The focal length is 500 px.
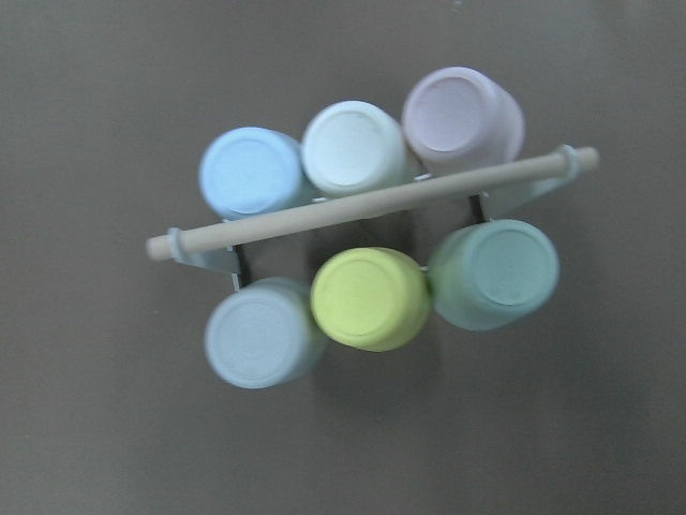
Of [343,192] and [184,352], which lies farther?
[184,352]

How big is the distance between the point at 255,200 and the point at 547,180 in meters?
0.167

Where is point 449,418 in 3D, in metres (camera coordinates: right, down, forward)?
(0.092, 0.138, 0.433)

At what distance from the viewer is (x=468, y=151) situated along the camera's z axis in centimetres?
29.2

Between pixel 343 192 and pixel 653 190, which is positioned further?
pixel 653 190

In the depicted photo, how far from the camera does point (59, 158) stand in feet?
1.474

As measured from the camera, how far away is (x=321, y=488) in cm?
42.8

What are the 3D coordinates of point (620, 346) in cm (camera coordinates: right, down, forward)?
(24.4, 7.5, 43.9)

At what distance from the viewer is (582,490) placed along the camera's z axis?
0.429 metres

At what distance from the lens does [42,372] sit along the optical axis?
1.423 feet

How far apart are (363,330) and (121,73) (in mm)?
348

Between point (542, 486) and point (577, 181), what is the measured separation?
270 millimetres

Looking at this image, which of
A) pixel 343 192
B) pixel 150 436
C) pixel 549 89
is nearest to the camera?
pixel 343 192

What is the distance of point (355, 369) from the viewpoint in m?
0.436

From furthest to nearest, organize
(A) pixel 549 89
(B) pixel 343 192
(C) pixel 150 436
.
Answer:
(A) pixel 549 89 → (C) pixel 150 436 → (B) pixel 343 192

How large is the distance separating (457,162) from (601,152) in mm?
232

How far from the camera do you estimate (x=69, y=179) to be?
448mm

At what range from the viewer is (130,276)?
1.449 ft

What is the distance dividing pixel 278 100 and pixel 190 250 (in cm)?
23.3

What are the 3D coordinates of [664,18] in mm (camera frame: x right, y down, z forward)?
(301, -227, 464)

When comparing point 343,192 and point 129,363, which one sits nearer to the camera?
point 343,192

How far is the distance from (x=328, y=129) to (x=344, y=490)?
0.306 m

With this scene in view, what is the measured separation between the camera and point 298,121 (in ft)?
1.488
